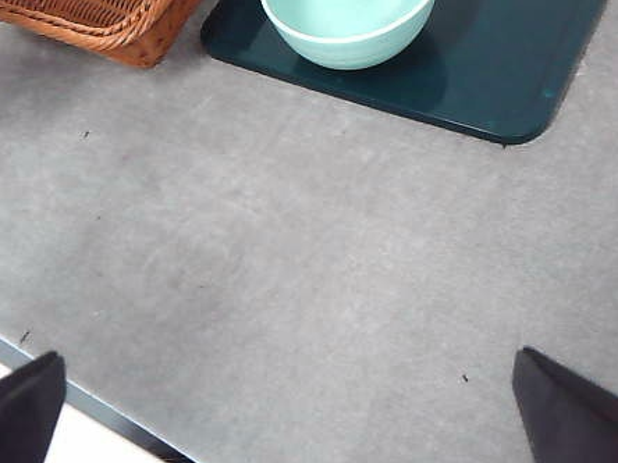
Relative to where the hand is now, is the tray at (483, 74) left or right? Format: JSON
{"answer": "right"}
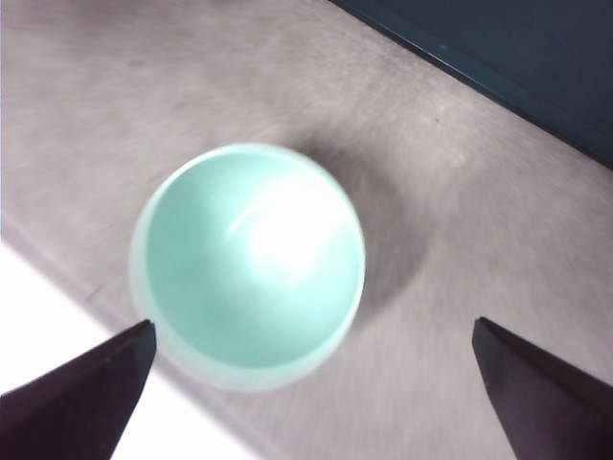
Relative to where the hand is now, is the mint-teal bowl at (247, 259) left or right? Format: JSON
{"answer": "left"}
